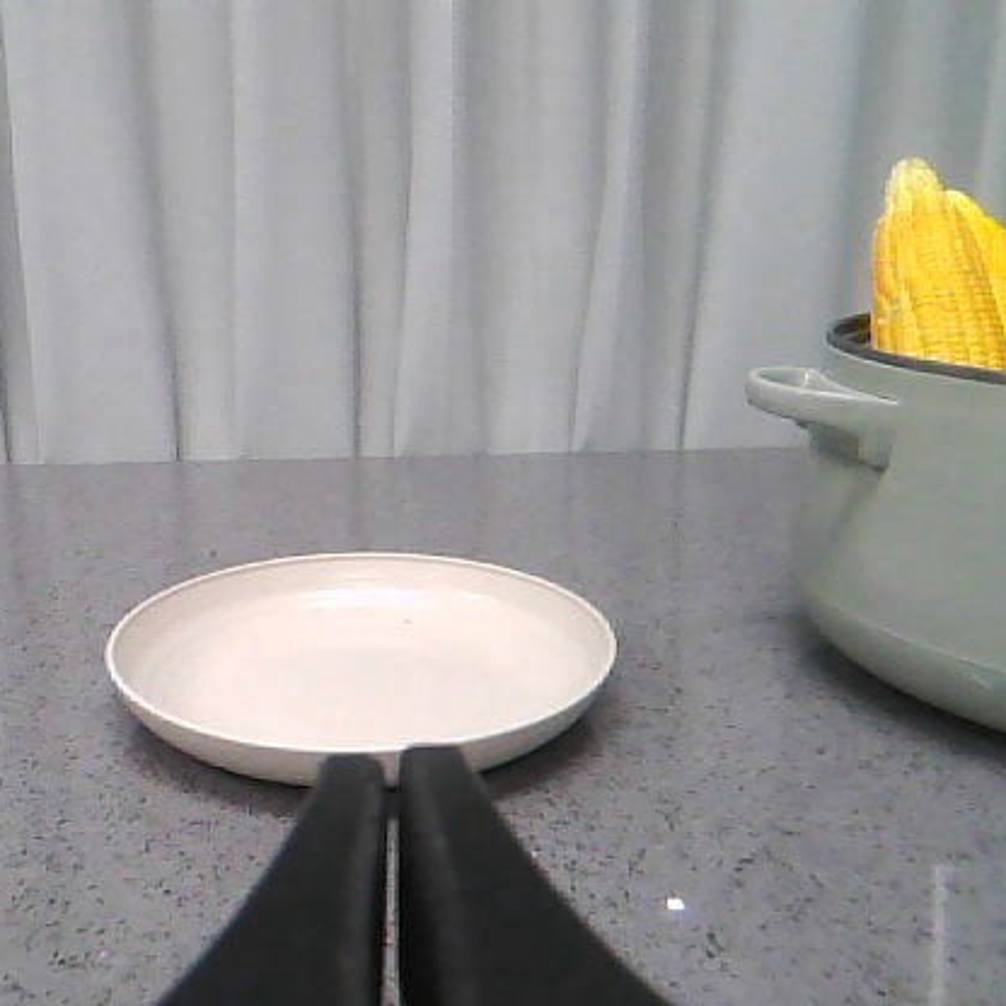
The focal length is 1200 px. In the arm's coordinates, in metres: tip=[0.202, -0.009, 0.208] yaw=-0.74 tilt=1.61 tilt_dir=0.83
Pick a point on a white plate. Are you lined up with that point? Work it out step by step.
White plate: pixel (264, 666)
Spot straight below the gripper: below the picture
Error right in the picture ~ -0.042 m
Error up in the picture ~ 0.332 m
Picture right, in the arm's axes = (cos(yaw), sin(yaw)) = (cos(-0.74), sin(-0.74)) = (0.738, -0.674)
Picture up, in the arm's axes = (-sin(yaw), cos(yaw)) = (0.674, 0.738)
Move = error right * picture right + error up * picture up = -0.042 * (0.738, -0.674) + 0.332 * (0.674, 0.738) = (0.193, 0.273) m
New position = tip + move = (0.202, -0.009) + (0.193, 0.273) = (0.395, 0.264) m
Length of the move = sqrt(0.193**2 + 0.273**2) = 0.334 m
Lined up (within 0.02 m)? 0.334 >= 0.02, so no
